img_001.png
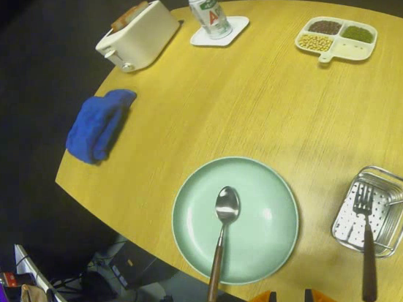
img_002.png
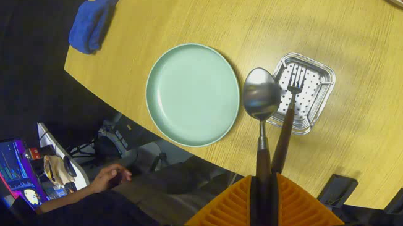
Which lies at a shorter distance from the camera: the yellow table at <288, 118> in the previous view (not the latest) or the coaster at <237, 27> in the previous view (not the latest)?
The yellow table

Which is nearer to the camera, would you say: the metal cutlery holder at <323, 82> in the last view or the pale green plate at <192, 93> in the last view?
The metal cutlery holder

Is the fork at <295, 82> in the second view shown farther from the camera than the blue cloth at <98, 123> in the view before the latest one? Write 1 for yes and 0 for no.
0

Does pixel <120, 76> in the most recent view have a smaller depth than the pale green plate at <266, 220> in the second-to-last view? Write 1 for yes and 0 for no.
0

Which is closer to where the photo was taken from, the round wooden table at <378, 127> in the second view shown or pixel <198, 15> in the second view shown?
The round wooden table at <378, 127> in the second view shown

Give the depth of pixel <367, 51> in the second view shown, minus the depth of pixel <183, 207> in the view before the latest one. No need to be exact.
-15cm

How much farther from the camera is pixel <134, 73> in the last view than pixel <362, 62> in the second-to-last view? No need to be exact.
11cm

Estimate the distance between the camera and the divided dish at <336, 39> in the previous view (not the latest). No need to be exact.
Approx. 40cm

